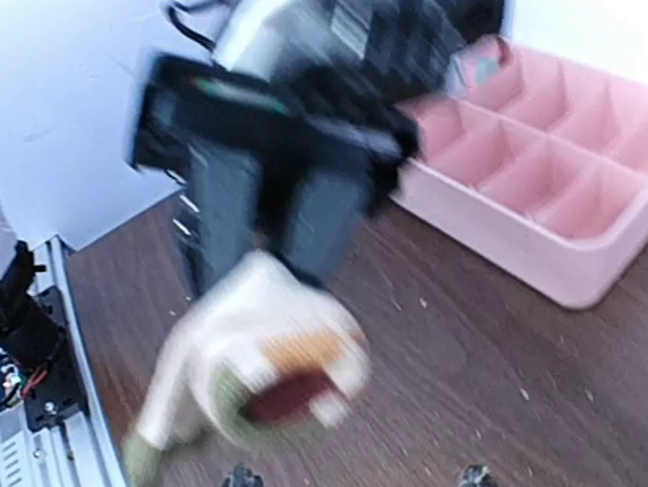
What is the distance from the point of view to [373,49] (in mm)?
96

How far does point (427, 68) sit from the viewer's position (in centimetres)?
9.9

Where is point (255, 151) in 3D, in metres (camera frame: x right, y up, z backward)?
(-0.021, 0.028, -0.161)

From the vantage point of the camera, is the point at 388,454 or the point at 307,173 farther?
the point at 388,454

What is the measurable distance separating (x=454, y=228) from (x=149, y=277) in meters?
0.329

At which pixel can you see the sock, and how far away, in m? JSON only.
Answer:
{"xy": [259, 373], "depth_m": 0.110}

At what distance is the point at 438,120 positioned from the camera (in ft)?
1.744

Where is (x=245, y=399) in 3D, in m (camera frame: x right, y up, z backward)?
(-0.017, -0.034, -0.112)

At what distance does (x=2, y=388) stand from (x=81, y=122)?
345mm

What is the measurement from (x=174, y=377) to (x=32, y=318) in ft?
1.402

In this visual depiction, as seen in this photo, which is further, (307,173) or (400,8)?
(307,173)

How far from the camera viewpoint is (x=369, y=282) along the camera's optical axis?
1.584 ft

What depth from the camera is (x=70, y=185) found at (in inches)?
26.43

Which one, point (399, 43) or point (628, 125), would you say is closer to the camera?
point (399, 43)

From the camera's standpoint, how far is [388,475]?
1.141 feet

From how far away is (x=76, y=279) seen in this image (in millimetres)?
607

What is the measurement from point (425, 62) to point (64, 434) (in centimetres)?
48.2

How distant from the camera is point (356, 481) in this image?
1.152ft
